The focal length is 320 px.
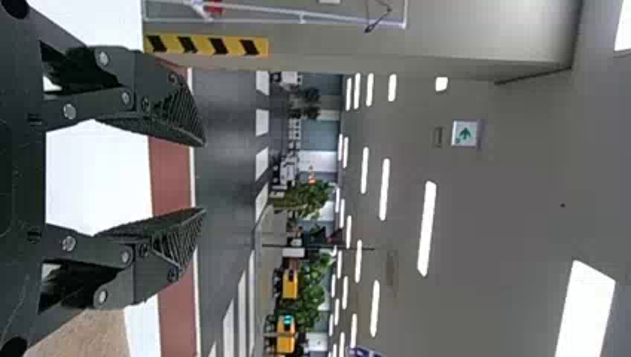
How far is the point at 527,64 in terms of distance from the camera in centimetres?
206.0

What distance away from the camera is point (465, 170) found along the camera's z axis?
3.363 m

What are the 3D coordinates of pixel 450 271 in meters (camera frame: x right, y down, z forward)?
(1.518, 1.066, 3.621)

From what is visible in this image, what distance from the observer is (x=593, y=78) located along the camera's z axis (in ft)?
6.115

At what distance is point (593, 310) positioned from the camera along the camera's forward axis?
179.0 cm

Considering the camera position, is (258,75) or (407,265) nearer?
(407,265)

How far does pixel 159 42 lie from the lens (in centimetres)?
197.4

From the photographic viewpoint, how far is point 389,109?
6746 mm

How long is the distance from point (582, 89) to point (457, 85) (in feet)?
5.768

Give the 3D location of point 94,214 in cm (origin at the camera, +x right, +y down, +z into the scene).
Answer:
(-27.8, 4.8, 40.2)

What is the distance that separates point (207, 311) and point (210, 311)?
8.8cm

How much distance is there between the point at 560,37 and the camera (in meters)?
1.977

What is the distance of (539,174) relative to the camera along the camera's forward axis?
2264 millimetres

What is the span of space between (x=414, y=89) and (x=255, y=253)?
4502mm

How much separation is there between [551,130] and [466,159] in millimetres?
1183

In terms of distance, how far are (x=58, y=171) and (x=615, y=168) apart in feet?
7.620

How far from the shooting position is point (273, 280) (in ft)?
31.692

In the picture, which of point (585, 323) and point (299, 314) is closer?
point (585, 323)

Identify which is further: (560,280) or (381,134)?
(381,134)

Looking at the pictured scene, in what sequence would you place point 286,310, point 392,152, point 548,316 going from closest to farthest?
point 548,316 → point 392,152 → point 286,310

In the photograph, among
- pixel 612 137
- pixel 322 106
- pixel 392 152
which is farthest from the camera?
pixel 322 106

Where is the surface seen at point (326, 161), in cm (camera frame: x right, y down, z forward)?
(49.1, -70.6, 1448.3)

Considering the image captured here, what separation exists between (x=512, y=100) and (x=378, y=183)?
4.785 m
